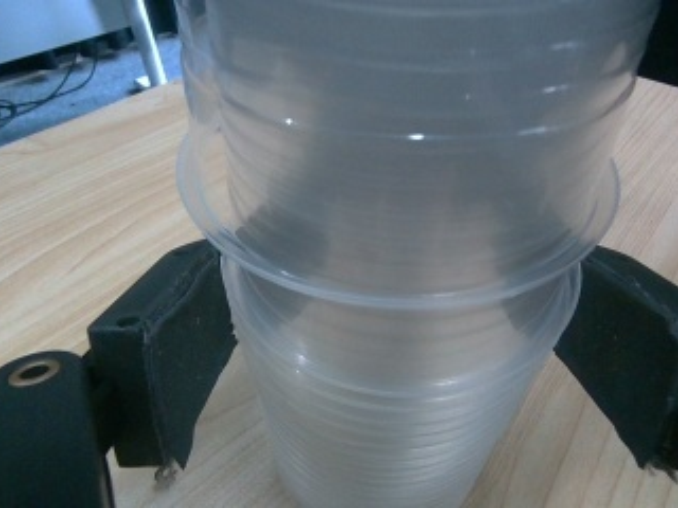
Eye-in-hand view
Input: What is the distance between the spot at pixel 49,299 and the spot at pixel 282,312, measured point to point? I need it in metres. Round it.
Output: Just about 0.18m.
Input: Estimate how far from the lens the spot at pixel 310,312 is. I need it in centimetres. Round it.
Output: Maybe 8cm.
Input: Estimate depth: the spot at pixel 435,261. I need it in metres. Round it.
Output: The depth is 0.07m.
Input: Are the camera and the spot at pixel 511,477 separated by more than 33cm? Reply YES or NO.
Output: NO.
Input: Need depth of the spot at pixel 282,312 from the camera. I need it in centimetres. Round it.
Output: Maybe 8cm.
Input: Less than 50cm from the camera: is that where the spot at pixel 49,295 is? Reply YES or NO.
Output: YES.
